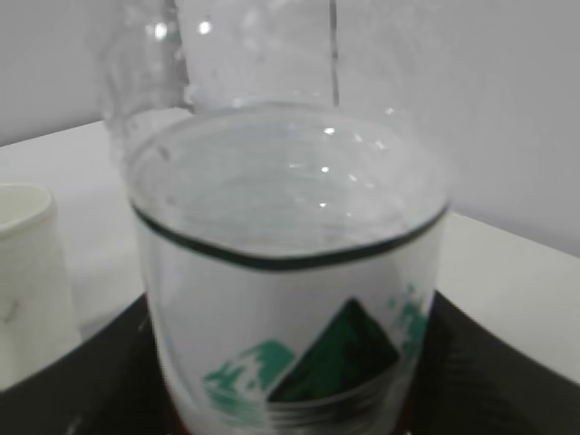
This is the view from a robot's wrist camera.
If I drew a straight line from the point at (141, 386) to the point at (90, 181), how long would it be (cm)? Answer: 45 cm.
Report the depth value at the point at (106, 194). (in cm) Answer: 45 cm.
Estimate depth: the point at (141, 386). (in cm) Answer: 8 cm.
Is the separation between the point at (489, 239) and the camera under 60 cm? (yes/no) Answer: Yes.
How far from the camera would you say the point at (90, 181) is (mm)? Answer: 487 mm.
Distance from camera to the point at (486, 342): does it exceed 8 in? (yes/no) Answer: No.
